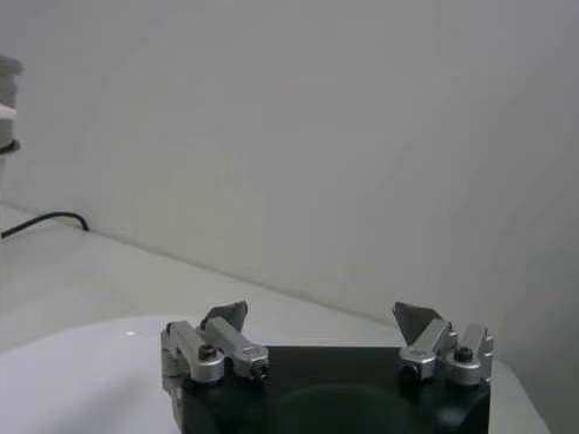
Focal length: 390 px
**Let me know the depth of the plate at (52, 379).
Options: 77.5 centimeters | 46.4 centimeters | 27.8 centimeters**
27.8 centimeters

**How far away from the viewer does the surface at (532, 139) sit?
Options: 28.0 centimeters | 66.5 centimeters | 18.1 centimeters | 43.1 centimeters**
43.1 centimeters

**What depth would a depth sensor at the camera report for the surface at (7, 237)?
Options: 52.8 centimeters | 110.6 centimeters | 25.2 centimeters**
52.8 centimeters

